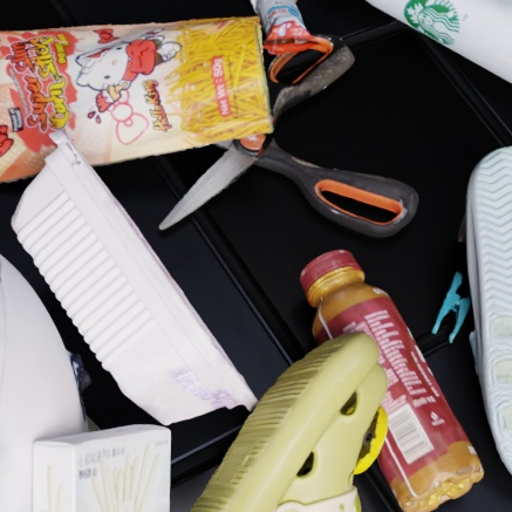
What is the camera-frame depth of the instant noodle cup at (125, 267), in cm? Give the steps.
Edges: (55, 133), (248, 408)
True span across the line of sight ≈ 20.0 cm
Apparent span = √((248 - 55)² + (408 - 133)²) = 336 px
Focal length ≈ 1080 px
Distance = focal length × true span / apparent span = 1080 × 20.0 / 336 = 64.3 cm
